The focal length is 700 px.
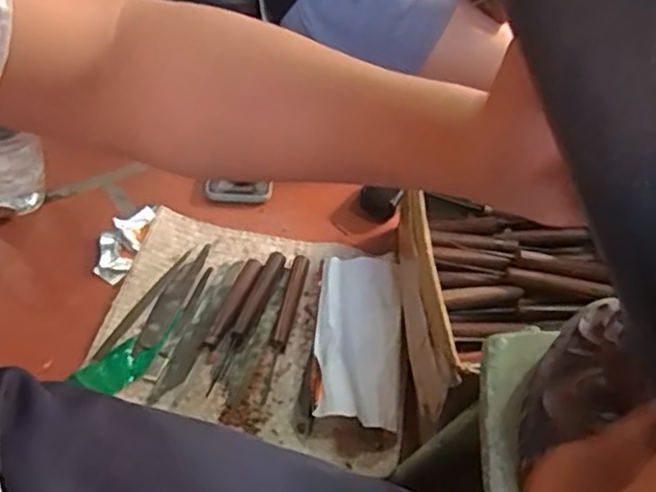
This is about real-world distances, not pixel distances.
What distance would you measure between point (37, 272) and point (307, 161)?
0.55 metres

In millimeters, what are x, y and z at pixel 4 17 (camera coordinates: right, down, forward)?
(-123, -87, 269)

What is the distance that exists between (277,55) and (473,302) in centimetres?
44.8

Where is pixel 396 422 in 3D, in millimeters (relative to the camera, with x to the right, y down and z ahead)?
(62, 159, 631)

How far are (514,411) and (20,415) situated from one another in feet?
0.82

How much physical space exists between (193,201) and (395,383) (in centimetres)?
33.0

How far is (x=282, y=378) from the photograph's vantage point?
666 mm

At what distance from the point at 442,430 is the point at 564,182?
38.2 cm

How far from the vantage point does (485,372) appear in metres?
0.39

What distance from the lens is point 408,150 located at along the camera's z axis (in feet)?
0.82

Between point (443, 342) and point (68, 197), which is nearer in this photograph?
point (443, 342)

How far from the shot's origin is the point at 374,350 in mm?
671

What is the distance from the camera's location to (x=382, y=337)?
2.231ft

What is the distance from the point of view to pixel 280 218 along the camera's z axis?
824 mm

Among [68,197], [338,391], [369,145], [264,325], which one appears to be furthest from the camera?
[68,197]

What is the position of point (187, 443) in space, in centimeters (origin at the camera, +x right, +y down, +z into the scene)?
(-7.6, 10.8, 38.3)

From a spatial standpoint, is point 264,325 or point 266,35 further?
point 264,325

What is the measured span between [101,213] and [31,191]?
0.08 m

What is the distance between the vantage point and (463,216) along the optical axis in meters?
0.78

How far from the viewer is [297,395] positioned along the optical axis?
0.65 metres

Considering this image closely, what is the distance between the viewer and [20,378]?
376 mm

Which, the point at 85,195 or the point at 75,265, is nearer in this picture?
the point at 75,265

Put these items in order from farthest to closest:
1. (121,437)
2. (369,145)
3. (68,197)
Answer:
(68,197), (121,437), (369,145)
